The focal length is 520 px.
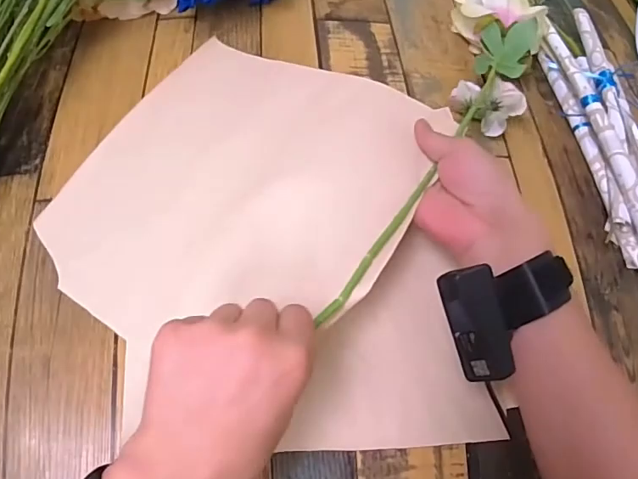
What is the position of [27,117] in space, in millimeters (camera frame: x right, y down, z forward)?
(-274, -125, 436)

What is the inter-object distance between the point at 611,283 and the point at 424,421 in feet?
0.721

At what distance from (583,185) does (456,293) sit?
253 millimetres

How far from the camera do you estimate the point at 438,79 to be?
19.57 inches

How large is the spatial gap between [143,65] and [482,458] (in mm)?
454

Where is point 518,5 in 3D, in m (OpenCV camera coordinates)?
(0.203, -0.245, 0.470)

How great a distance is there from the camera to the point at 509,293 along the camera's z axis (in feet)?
0.987

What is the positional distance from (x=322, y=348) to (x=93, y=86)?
12.92 inches

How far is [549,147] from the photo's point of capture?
47.4 cm

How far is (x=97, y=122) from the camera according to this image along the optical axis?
43.5 cm

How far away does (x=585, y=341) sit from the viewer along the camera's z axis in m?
0.293

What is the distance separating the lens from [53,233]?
381 millimetres

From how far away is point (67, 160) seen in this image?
0.416m

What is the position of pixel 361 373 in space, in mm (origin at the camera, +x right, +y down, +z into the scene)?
(31, 94, 359)

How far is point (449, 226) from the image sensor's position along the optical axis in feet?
1.108

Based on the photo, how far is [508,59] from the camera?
440 millimetres
